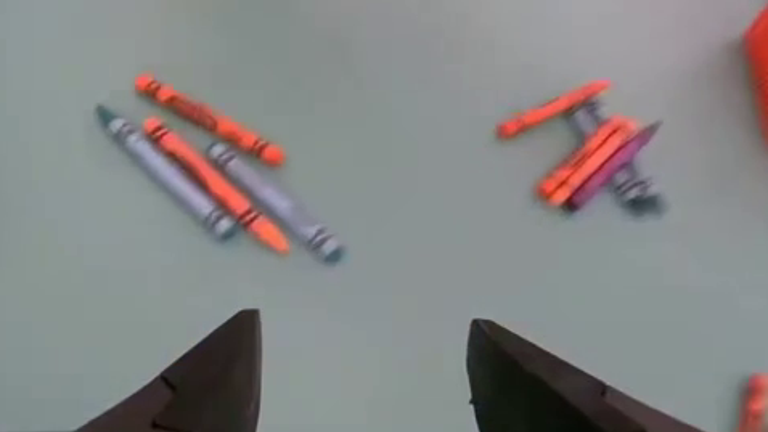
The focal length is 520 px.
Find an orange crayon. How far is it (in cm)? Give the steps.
Position in the image: (198, 113)
Edges: (137, 78), (282, 160)
Span in pixels = sqrt((282 - 137)**2 + (160 - 78)**2) = 167 px
Actual span ~ 8.3 cm
Distance from the camera = focal length * actual span / span in pixels = 520 * 8.3 / 167 = 25.8 cm
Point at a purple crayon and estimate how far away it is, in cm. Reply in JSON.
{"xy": [624, 156], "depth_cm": 31.1}
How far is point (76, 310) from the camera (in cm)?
20.9
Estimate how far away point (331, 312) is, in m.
0.238
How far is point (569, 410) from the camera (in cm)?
7.2
